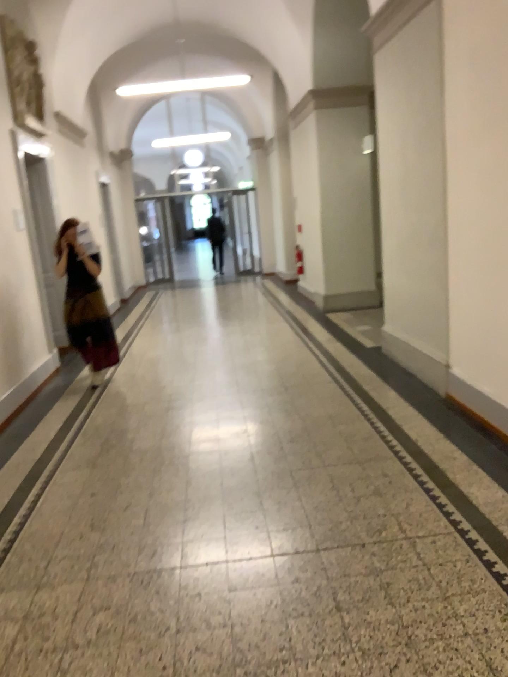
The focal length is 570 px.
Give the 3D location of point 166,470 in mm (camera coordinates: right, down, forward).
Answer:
(-537, 816, 3467)

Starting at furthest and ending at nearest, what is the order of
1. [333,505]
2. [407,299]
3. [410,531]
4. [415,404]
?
1. [407,299]
2. [415,404]
3. [333,505]
4. [410,531]

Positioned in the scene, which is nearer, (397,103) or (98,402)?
(397,103)

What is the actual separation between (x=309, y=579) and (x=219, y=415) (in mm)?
2148

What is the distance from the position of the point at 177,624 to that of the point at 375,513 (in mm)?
1106

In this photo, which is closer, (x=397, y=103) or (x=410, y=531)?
(x=410, y=531)

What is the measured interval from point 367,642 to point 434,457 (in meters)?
1.55

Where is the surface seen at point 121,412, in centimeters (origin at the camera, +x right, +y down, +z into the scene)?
(-109, 62, 465)

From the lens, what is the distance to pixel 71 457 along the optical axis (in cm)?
381

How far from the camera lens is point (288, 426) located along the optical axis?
4.03m

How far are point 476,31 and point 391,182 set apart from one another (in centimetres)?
158

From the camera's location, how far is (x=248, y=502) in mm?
2982

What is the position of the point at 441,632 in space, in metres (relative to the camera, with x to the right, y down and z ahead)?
(0.64, 1.02, 1.97)

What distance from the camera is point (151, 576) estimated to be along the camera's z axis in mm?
2422

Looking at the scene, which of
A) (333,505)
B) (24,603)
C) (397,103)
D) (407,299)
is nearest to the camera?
(24,603)

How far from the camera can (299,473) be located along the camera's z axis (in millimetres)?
3277

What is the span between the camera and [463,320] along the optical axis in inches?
151

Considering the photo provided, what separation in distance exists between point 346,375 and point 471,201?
1912 millimetres

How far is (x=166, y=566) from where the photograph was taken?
249cm

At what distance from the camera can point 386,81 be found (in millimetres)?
4621

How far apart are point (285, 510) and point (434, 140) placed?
2.77m

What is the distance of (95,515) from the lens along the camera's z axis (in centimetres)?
299

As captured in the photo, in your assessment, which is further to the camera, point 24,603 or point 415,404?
point 415,404
